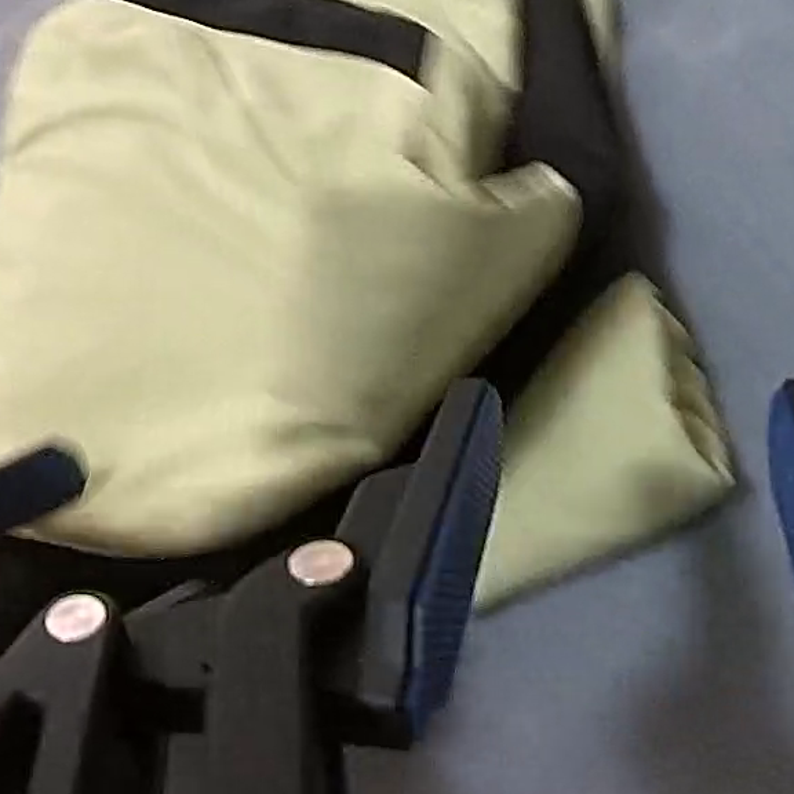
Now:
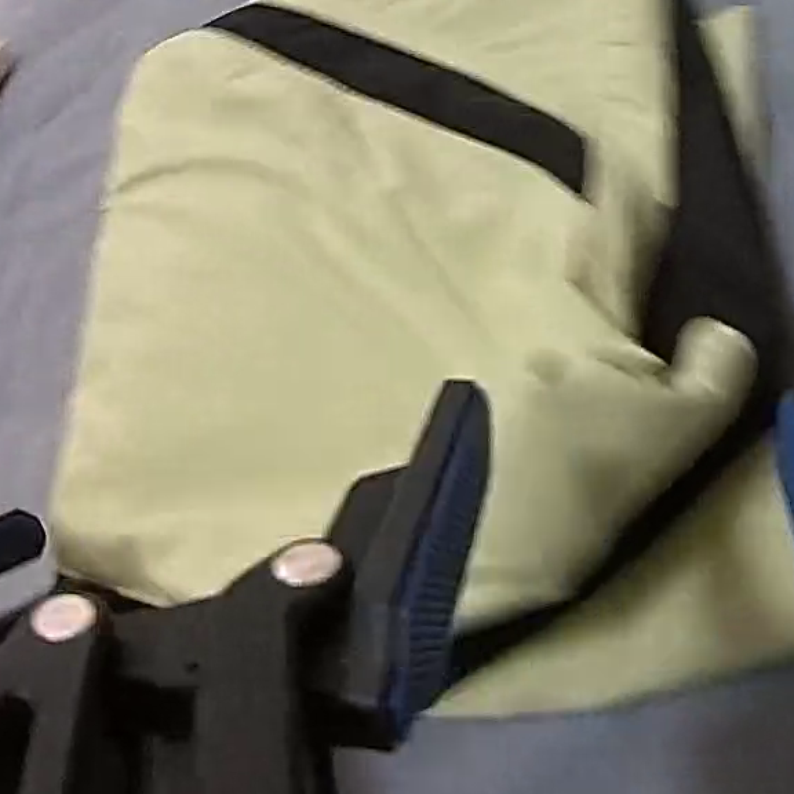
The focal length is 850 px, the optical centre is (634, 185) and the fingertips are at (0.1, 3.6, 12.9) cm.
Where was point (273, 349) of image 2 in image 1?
[144, 277]
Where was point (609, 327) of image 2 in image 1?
[452, 204]
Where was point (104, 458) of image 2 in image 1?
out of view
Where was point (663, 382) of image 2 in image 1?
[484, 233]
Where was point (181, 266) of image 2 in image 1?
[59, 212]
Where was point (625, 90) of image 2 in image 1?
out of view
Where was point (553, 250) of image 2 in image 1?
[392, 135]
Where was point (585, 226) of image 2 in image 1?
[422, 109]
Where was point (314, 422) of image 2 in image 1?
[172, 335]
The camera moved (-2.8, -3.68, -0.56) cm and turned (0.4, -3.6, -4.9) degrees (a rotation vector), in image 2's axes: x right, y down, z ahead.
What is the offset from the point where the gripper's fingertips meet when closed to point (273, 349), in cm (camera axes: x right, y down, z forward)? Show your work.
Match in image 1: (144, 277)
Lens distortion: significant, but it mostly cancels in the depth
With the camera's turn undone = (144, 277) rotated by (-0.4, 3.6, 4.9) degrees = (206, 241)
Parallax in y = 241 - 349 = -108 px
Pixels from centre = 241 - 185 = 56 px
Depth = (focal length · move down - pixels from centre · move ahead) / parallax = (850 · (-3.68) - 56 · (-0.56)) / (-108) = (-3128 - (-31.36)) / (-108) = -3096.64 / (-108) = 28.7 cm
Right of the camera ≈ -13.2 cm
Down from the camera ≈ 6.0 cm
From the fingertips = (right, down, depth) - fingertips = (-13.2, 6.0, 28.7) - (0.1, 3.6, 12.9) = (-13.3, 2.4, 15.8) cm
Between the fingers? no
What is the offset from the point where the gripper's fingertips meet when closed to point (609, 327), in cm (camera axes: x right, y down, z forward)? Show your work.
Match in image 1: (452, 204)
Lens distortion: small
With the camera's turn undone = (452, 204) rotated by (-0.4, 3.6, 4.9) degrees = (506, 197)
Parallax in y = 197 - 327 = -130 px
Pixels from centre = 197 - 185 = 12 px
Depth = (focal length · move down - pixels from centre · move ahead) / parallax = (850 · (-3.68) - 12 · (-0.56)) / (-130) = (-3128 - (-6.72)) / (-130) = -3121.28 / (-130) = 24.0 cm
Right of the camera = (x - centre x) · depth / focal length = (609 - 634) · 24.0 / 850 = -0.7 cm
Down from the camera = (y - centre y) · depth / focal length = (327 - 185) · 24.0 / 850 = 4.0 cm
From the fingertips = (right, down, depth) - fingertips = (-0.7, 4.0, 24.0) - (0.1, 3.6, 12.9) = (-0.8, 0.4, 11.1) cm
Between the fingers? no
